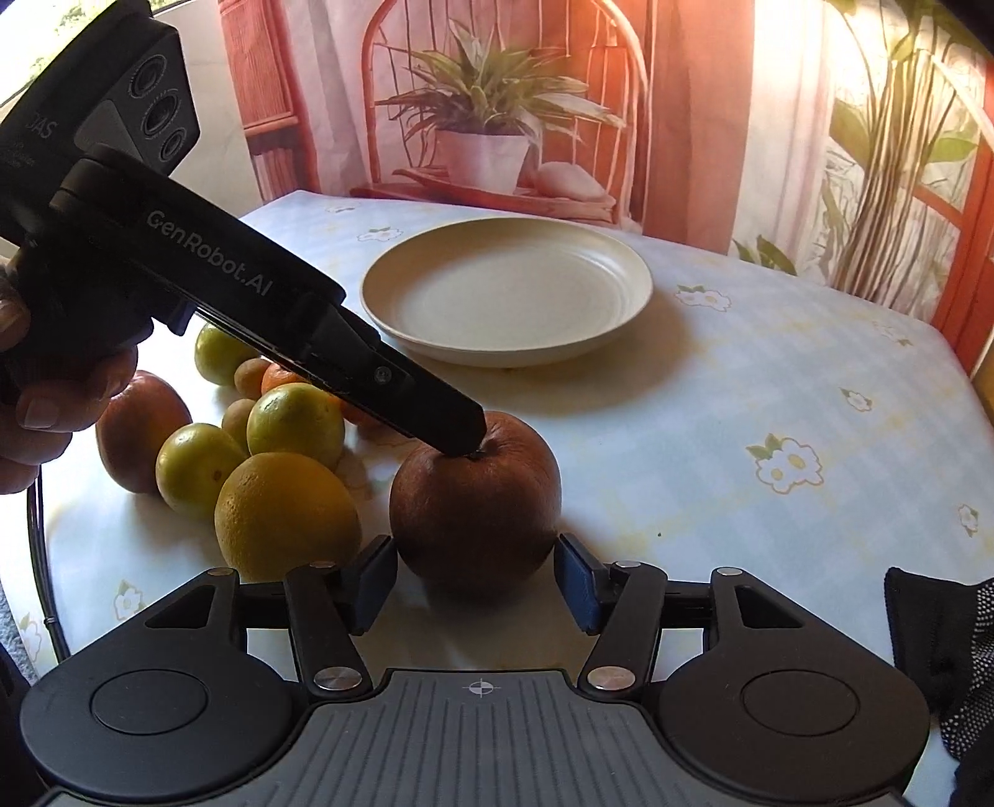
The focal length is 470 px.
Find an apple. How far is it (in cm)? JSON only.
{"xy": [471, 522], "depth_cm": 12.2}
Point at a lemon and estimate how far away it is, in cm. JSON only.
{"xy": [284, 514], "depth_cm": 15.0}
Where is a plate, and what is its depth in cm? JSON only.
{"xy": [484, 292], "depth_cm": 32.3}
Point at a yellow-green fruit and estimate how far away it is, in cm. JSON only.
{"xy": [198, 455], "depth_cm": 18.3}
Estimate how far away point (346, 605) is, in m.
0.09
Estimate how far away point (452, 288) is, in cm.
33.1
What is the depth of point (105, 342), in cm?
10.2
